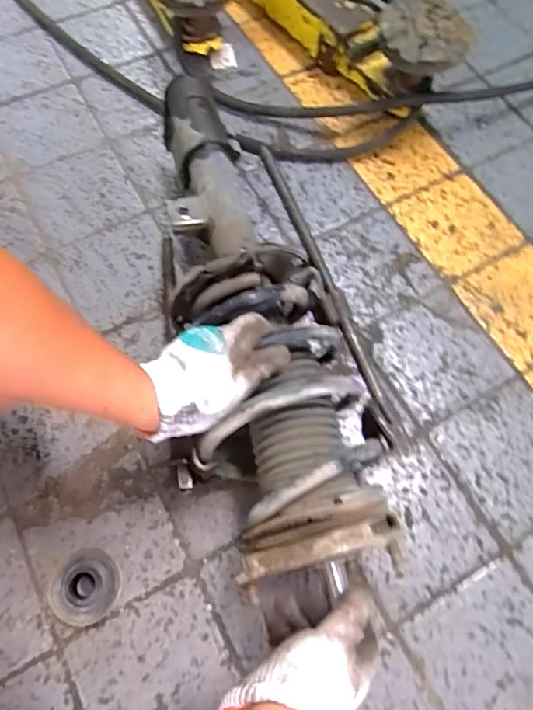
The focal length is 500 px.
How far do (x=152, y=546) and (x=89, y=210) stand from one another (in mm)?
482

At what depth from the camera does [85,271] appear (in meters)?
0.69

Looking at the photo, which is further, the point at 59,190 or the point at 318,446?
the point at 59,190

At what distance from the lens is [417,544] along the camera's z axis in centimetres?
55.9

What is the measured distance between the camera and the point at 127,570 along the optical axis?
53.8 cm

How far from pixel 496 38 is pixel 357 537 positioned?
0.94 m

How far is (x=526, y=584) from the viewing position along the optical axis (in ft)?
1.80

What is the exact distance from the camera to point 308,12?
0.84 metres

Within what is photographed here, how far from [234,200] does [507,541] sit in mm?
500

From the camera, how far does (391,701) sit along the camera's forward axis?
1.644 ft

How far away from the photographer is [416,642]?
1.713ft

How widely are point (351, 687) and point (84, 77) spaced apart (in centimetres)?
94.7

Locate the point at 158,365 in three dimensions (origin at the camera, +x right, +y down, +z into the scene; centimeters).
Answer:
(-9.8, 0.9, 45.1)

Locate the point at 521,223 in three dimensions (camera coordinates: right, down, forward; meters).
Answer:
(0.376, -0.194, 0.736)

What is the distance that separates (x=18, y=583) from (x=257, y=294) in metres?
0.40

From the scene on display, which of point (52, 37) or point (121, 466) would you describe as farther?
point (52, 37)

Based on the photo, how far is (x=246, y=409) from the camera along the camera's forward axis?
17.21 inches

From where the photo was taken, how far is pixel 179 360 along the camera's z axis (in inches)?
17.08

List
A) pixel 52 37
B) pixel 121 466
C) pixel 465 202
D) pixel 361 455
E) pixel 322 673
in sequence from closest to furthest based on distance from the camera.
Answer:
pixel 322 673
pixel 361 455
pixel 121 466
pixel 465 202
pixel 52 37

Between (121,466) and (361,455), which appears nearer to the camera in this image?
(361,455)

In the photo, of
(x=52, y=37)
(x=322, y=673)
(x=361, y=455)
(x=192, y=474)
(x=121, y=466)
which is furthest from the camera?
(x=52, y=37)

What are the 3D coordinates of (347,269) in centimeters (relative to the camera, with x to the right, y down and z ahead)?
(11.4, -12.1, 70.1)

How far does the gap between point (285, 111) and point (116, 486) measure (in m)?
0.62
